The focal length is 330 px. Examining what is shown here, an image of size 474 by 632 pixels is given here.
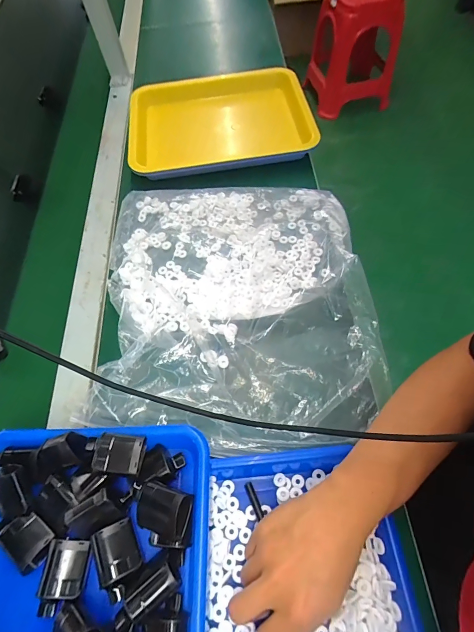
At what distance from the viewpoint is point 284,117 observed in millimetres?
712

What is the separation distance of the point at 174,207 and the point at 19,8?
1.596 meters

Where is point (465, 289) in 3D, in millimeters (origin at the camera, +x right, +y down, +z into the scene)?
(902, -105, 1316)

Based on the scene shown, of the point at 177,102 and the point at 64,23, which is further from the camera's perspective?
the point at 64,23

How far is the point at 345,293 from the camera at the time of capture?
0.425 m

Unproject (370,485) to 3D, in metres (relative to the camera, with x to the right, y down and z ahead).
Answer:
(0.119, 0.151, 0.297)

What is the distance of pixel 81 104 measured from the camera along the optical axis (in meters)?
0.819

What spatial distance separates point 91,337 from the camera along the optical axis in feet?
1.506

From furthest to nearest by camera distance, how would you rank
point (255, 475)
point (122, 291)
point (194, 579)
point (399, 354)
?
1. point (399, 354)
2. point (122, 291)
3. point (255, 475)
4. point (194, 579)

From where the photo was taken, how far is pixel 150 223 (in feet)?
1.802

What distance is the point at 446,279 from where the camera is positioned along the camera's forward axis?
139.9 centimetres

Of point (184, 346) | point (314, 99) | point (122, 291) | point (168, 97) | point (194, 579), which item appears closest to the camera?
point (194, 579)

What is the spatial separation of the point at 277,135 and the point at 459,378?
25.40 inches

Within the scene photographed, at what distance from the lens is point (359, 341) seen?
42.6cm

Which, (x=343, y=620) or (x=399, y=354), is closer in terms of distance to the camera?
(x=343, y=620)

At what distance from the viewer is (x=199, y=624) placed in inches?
10.55

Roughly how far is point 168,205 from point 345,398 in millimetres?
407

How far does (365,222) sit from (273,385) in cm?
146.4

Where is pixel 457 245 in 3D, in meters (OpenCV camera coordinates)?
(0.944, -0.302, 1.427)

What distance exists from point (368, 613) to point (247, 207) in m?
0.525

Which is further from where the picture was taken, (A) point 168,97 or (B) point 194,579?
(A) point 168,97

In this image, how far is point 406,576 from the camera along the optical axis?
30.7 cm

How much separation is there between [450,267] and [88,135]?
1445mm
